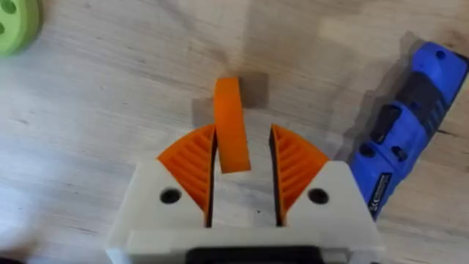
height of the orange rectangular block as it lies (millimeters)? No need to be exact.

93

